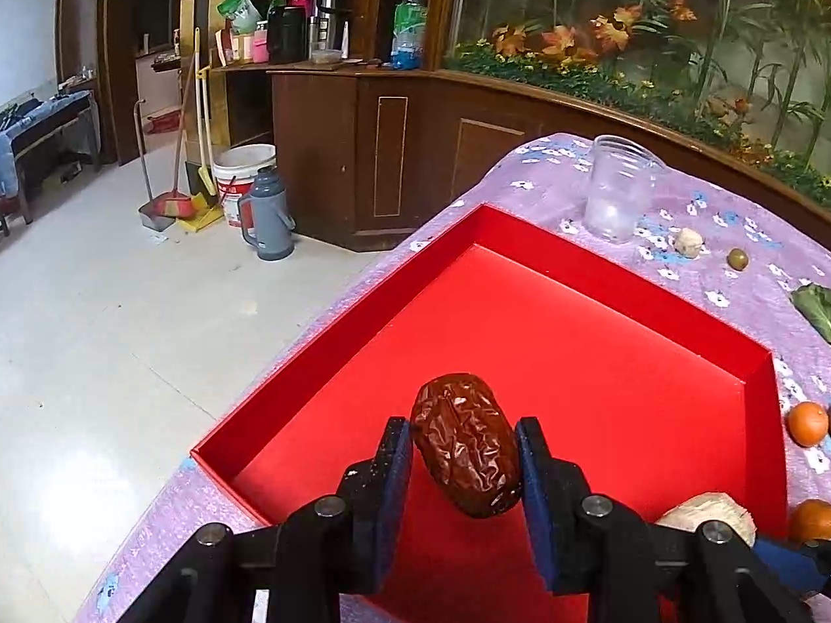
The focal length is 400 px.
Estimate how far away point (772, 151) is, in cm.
96.7
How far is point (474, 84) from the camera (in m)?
1.146
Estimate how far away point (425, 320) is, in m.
0.224
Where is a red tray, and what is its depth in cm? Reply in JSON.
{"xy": [641, 389], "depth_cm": 21.8}
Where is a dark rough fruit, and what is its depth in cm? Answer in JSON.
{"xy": [459, 427], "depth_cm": 10.6}
